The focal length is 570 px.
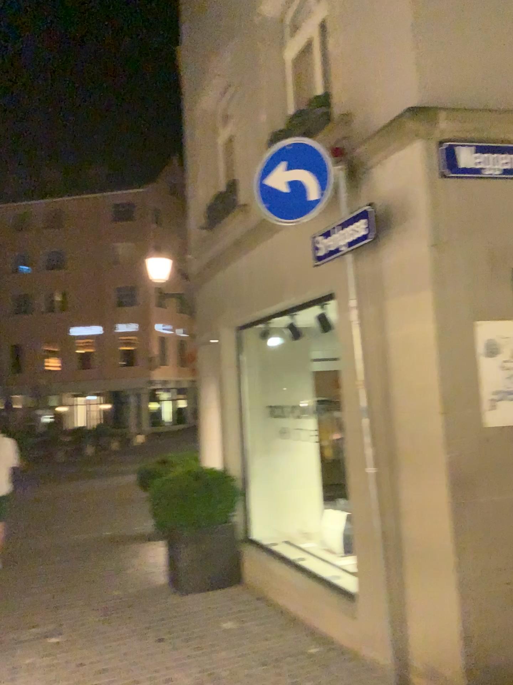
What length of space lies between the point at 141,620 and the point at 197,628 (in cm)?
54

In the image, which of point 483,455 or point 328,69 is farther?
point 328,69

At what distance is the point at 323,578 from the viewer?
445 centimetres

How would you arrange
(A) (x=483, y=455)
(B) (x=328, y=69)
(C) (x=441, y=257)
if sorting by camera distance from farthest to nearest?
(B) (x=328, y=69)
(C) (x=441, y=257)
(A) (x=483, y=455)

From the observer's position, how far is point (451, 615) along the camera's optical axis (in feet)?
9.87

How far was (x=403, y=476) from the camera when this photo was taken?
3.36 meters

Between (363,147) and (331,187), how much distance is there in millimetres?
556

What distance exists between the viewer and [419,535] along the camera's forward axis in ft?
10.7

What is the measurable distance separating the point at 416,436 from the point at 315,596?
1.89m

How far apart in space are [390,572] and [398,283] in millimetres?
1712

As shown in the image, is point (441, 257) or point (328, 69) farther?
point (328, 69)

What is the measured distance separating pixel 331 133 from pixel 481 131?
127 cm

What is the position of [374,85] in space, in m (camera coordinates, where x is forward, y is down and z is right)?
(3.71, -1.62, 0.77)

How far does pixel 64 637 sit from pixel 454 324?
3718 millimetres

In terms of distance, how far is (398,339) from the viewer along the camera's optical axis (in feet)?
11.0

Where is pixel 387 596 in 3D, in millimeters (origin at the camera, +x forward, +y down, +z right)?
(3416, 1563, 790)

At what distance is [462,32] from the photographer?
3445mm

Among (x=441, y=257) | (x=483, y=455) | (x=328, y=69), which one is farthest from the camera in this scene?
(x=328, y=69)

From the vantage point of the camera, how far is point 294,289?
474 centimetres

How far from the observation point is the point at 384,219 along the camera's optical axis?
3.37 meters

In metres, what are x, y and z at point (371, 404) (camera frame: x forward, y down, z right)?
(3.35, 0.40, 0.68)

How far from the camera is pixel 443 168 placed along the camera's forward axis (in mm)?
3178
